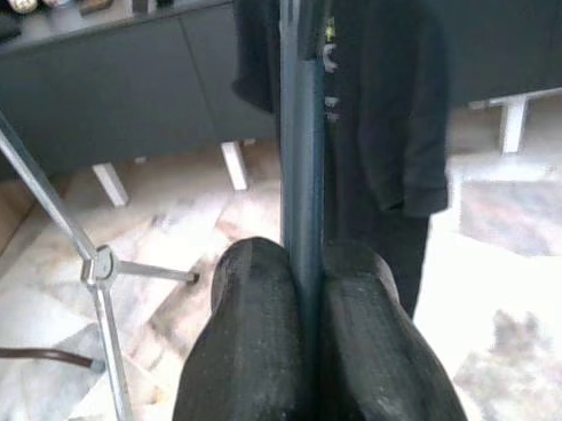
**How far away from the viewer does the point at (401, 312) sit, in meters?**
About 0.069 m.

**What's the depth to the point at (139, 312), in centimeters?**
107.1 cm or so.

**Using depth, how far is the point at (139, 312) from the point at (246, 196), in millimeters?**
approx 446 mm

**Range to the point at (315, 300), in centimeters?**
Roughly 7.4 cm from the viewpoint.

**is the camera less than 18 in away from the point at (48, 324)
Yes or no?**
no

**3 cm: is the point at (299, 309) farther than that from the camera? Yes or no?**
yes

